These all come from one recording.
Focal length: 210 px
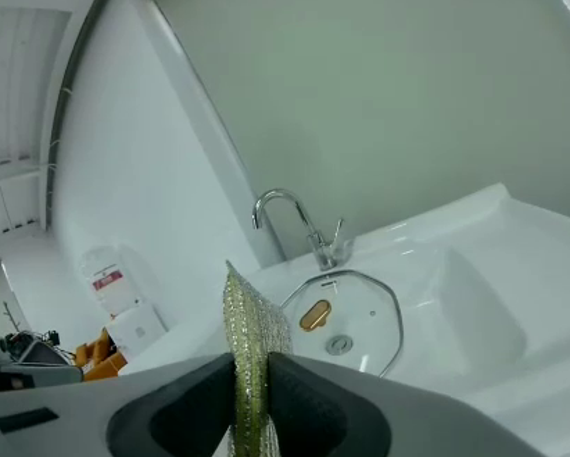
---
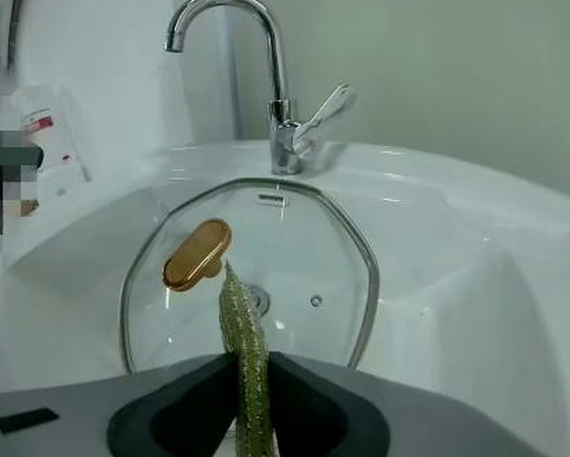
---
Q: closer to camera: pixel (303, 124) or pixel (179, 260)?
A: pixel (179, 260)
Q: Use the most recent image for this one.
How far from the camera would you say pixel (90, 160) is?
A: about 31.3 inches
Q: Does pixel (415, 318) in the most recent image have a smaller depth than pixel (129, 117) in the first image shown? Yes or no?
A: yes
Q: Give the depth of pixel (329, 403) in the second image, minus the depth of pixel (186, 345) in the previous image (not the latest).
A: -16.5 inches
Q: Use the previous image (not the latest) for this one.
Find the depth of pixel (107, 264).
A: about 42.9 inches
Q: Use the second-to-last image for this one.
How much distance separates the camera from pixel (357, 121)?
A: about 25.6 inches
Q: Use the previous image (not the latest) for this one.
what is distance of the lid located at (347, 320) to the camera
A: about 20.4 inches
